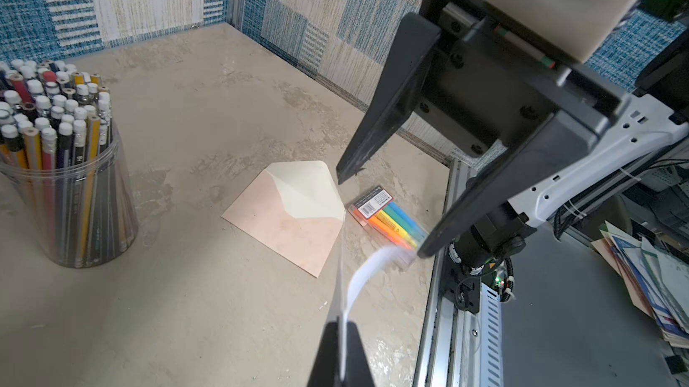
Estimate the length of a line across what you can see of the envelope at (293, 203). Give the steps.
True size ≈ 16.1 cm
Opposite edges: (255, 178), (338, 233)
Size in the image = √((338 - 255)² + (233 - 178)²) = 100 px
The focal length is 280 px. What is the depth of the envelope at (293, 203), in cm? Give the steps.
Distance from the camera = focal length · true size / size in the image = 280 · 16.1 / 100 = 45.1 cm
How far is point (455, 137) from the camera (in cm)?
17.4
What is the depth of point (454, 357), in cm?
40.5
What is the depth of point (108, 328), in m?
0.282
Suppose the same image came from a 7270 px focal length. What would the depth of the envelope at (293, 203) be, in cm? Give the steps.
Distance from the camera = focal length · true size / size in the image = 7270 · 16.1 / 100 = 1170.5 cm
